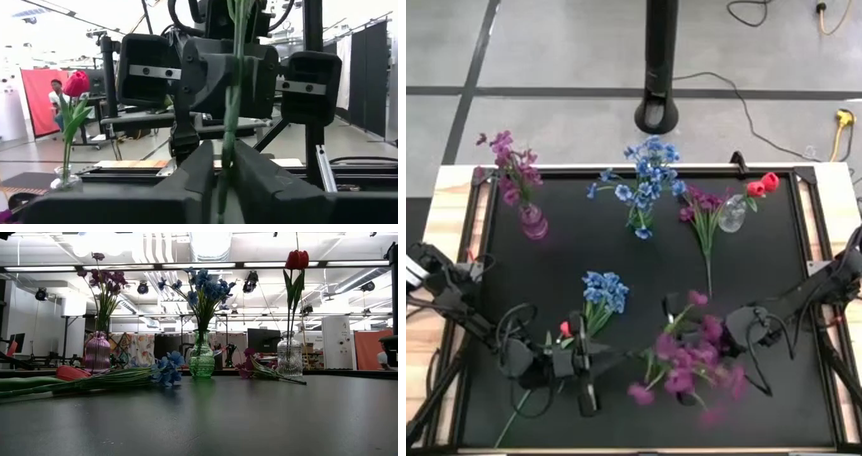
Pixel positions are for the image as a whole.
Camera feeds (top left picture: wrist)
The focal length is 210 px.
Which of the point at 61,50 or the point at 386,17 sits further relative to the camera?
the point at 61,50

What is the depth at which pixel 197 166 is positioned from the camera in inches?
2.93

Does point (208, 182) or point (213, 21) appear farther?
point (213, 21)

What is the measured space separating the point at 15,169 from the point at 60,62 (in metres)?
2.580

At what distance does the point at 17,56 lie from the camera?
4583 mm

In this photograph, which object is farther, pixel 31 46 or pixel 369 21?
pixel 31 46

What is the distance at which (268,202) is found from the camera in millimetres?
61

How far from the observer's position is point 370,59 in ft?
11.454

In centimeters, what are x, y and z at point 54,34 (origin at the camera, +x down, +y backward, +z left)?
(-175.6, -483.2, 327.6)

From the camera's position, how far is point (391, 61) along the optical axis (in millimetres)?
3246

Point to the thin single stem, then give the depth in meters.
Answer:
(229, 133), 0.102 meters

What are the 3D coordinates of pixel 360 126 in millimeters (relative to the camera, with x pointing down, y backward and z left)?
(274, -3771, -2949)

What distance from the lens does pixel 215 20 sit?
19.7cm

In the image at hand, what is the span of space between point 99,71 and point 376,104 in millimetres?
4874

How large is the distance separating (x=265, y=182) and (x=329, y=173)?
20.72 inches

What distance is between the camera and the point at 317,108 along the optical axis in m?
0.186

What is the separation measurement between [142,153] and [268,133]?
3200 millimetres

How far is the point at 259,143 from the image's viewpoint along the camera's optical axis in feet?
1.851
